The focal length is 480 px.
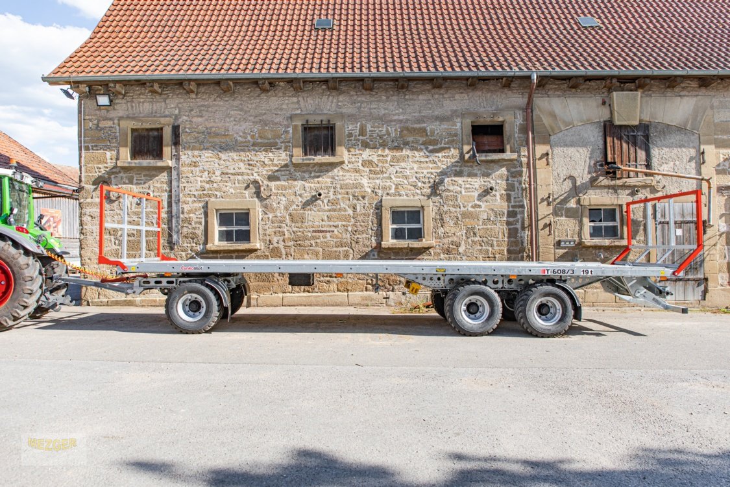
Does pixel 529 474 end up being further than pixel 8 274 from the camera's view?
No

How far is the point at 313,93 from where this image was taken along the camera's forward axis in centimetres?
1068

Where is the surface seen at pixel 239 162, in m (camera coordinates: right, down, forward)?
(-2.78, -1.79, 10.66)

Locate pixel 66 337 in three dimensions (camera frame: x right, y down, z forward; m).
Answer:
(-4.30, 1.35, 6.95)

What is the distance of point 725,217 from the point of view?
10578mm

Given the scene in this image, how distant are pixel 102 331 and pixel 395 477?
6.36 m

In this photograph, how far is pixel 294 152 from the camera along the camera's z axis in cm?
1062

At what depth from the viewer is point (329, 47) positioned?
36.6 feet

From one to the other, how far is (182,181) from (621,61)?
9.89 metres

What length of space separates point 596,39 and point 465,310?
8.06 m

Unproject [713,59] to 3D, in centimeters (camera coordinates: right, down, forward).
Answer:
(751, -396, 1039)

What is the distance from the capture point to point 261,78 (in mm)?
10172

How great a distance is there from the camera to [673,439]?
3379 millimetres

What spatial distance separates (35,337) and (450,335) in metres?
6.03

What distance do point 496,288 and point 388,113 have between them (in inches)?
201

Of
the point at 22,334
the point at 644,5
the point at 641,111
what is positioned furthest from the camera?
the point at 644,5

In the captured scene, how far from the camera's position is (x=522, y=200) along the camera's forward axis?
1065 cm

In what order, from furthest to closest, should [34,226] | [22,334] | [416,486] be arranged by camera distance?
[34,226], [22,334], [416,486]

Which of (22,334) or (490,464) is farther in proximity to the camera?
(22,334)

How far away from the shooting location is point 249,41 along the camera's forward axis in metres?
11.3

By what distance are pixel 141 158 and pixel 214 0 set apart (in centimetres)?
499

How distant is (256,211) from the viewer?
10.6 m

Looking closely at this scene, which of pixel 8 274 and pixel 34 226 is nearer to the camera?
pixel 8 274
